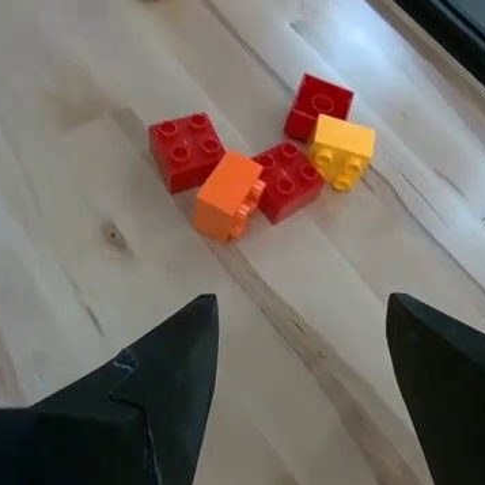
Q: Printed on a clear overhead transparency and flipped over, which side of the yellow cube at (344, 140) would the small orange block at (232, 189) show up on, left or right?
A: right
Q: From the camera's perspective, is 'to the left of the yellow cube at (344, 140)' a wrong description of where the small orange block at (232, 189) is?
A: no
